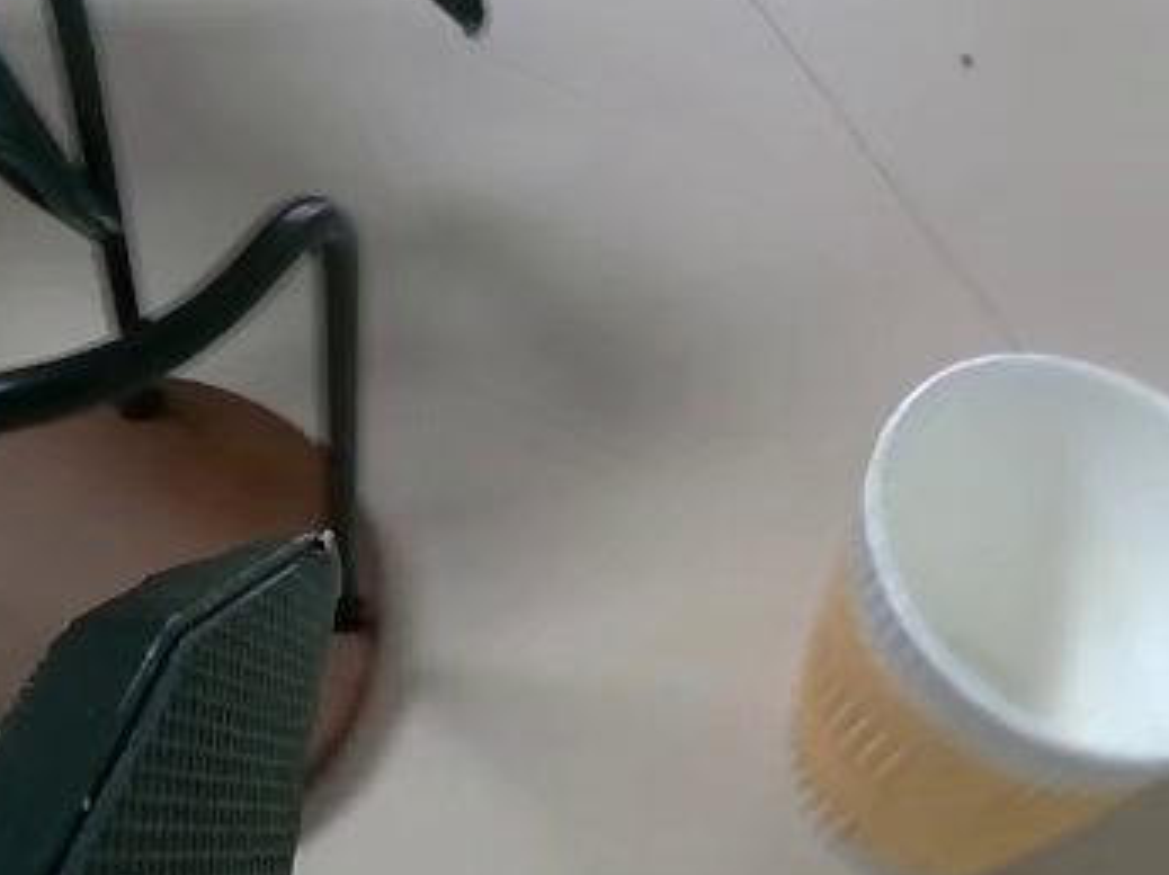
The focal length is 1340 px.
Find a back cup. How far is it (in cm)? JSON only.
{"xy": [1055, 616], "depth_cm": 25.8}
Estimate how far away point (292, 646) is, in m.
0.093
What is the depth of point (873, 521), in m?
0.210
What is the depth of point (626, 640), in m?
0.280
